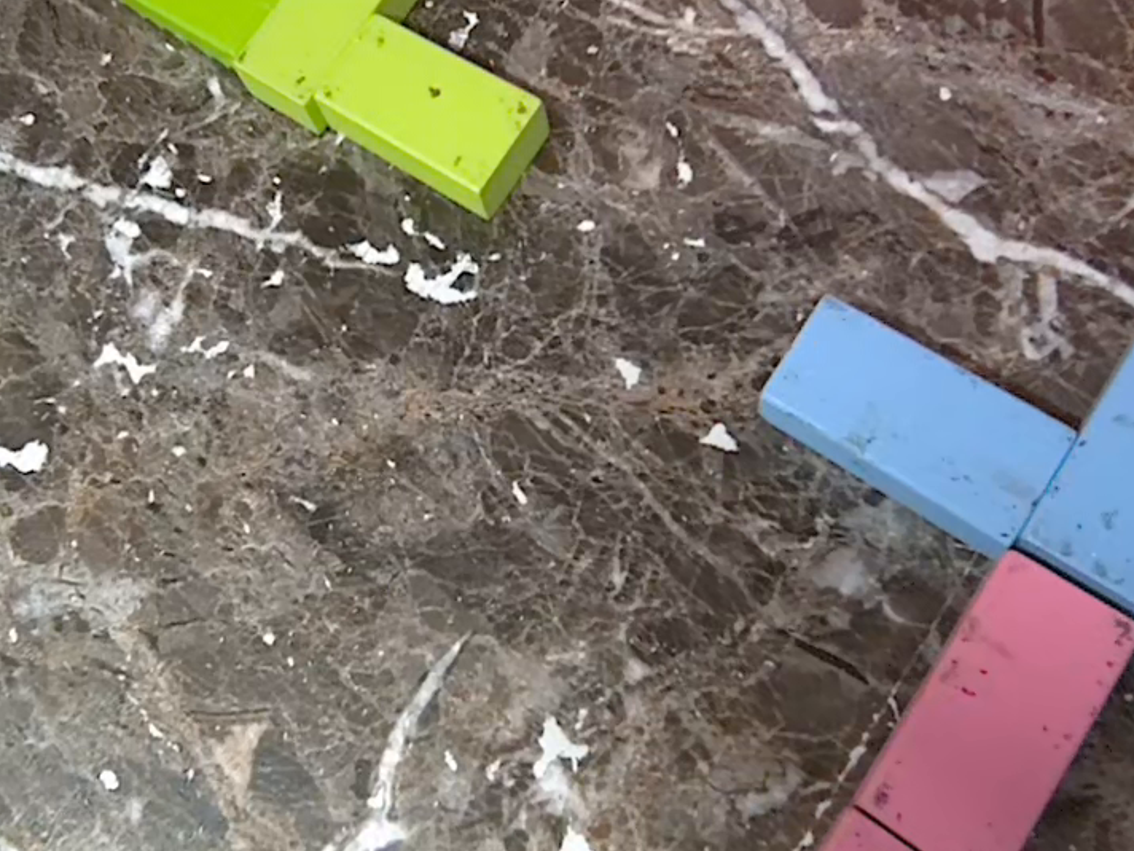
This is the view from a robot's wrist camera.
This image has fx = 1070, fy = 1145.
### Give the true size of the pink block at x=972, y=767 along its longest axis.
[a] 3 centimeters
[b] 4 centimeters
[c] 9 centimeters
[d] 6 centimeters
d

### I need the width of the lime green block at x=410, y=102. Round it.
3 centimeters.

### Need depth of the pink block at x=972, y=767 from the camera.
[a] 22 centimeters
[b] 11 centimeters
a

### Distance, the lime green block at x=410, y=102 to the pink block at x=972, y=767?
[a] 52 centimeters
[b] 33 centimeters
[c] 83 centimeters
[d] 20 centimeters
d

